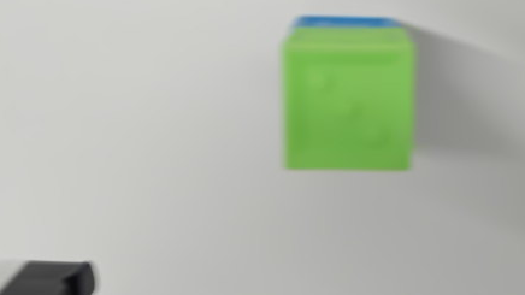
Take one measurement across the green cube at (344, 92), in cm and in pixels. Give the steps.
Real size ≈ 5.2 cm
Endpoints: (285, 92), (414, 94)
Size in the image = √((414 − 285)² + (94 − 92)²) = 129 px
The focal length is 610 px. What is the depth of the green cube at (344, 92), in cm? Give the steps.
Distance = focal length × real size / size in the image = 610 × 5.2 / 129 = 24.6 cm
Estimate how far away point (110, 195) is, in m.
0.368
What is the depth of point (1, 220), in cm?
37.3
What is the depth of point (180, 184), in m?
0.367
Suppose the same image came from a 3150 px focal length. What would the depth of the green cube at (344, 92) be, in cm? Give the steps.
Distance = focal length × real size / size in the image = 3150 × 5.2 / 129 = 127.0 cm
